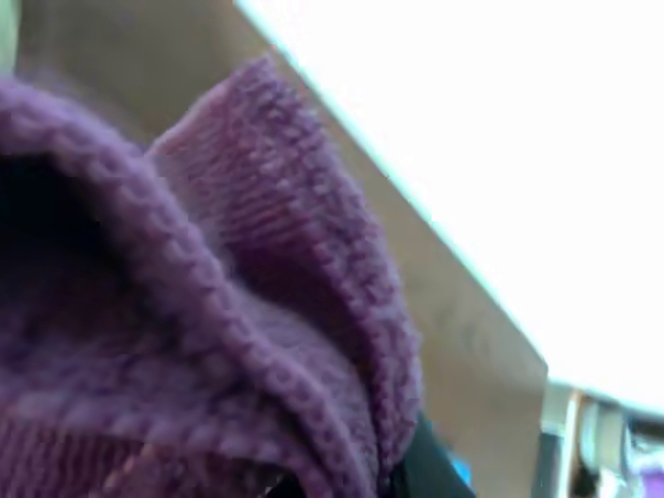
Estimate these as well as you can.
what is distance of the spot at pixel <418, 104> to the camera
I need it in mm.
392 mm.
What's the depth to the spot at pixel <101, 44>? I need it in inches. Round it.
9 in.
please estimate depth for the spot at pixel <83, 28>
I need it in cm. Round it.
23 cm.
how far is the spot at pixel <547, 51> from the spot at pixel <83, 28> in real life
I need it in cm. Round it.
29 cm.
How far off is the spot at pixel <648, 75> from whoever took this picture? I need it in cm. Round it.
31 cm.
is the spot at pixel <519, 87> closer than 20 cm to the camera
No.
